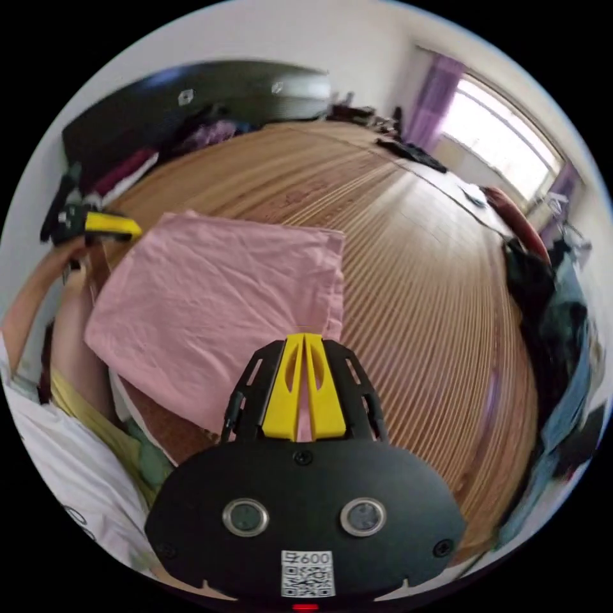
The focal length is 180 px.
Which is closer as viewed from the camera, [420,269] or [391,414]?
[391,414]

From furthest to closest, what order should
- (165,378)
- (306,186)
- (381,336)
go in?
1. (306,186)
2. (381,336)
3. (165,378)

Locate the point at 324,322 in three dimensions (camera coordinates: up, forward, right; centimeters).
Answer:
(-1.3, 26.8, 3.2)

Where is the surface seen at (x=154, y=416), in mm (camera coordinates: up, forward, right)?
(-159, 193, -230)

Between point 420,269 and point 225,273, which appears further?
point 420,269

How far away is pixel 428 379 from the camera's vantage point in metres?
0.25

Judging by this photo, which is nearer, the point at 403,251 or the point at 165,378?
the point at 165,378

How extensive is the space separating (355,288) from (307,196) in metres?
0.32

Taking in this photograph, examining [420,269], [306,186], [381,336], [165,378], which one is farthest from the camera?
[306,186]

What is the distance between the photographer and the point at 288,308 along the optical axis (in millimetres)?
271

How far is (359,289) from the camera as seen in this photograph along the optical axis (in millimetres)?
321

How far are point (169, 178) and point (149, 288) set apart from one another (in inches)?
23.20

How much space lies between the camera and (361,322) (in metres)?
0.29

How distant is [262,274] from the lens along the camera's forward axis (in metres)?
0.29

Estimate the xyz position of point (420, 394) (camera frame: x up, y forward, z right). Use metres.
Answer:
(-0.132, 0.242, 0.192)

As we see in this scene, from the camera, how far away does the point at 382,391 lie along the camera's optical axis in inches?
9.57

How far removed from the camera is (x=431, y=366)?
10.35 inches

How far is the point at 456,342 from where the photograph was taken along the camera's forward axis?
28.5cm

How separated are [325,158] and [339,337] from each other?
780 millimetres

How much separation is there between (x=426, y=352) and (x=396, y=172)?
2.756 feet

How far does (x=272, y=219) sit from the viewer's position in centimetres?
39.1

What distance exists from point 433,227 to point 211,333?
26.48 inches

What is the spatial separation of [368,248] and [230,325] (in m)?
0.33
